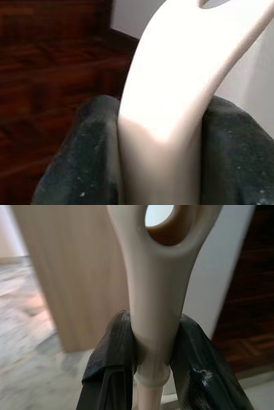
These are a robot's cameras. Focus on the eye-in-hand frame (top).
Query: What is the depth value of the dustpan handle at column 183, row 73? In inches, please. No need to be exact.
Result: 3 in
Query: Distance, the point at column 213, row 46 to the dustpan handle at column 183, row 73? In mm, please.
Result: 8 mm
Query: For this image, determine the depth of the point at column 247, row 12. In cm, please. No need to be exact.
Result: 7 cm
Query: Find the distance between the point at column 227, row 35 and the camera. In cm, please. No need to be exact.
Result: 7 cm
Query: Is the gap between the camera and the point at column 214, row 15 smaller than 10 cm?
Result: Yes
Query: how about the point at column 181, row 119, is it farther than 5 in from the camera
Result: No
